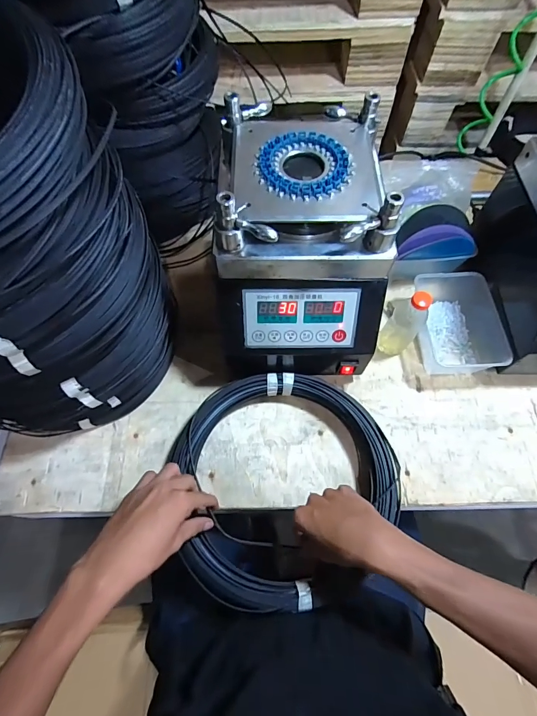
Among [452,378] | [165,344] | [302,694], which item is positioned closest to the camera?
[302,694]

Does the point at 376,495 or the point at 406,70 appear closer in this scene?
the point at 376,495

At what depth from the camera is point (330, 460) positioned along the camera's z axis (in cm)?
54.2

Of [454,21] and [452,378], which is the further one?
[454,21]

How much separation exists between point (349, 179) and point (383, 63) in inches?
22.39

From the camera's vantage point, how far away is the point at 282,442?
0.555 metres

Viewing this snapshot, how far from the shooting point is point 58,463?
21.15 inches

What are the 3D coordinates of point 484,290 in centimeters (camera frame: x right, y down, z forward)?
(36.1, -11.3, 59.0)

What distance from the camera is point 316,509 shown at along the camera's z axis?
1.370 ft

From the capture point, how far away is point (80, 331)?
363mm

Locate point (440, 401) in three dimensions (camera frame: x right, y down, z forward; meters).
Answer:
(0.284, 0.072, 0.581)

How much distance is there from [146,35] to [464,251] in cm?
56.3

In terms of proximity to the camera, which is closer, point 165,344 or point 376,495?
point 376,495

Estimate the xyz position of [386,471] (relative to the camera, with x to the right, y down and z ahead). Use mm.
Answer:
(164, 158, 489)

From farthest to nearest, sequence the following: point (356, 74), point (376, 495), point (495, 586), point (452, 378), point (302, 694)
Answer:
point (356, 74) > point (452, 378) > point (376, 495) > point (495, 586) > point (302, 694)

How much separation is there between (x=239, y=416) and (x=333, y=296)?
0.245 m

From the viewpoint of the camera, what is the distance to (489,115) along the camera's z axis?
763 millimetres

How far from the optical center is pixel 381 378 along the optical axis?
1.965 ft

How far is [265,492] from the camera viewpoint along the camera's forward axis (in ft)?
1.721

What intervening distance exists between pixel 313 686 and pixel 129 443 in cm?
38.6

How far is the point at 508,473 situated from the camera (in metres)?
0.535

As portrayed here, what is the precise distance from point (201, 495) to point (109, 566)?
121mm

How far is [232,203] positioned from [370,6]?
2.088ft
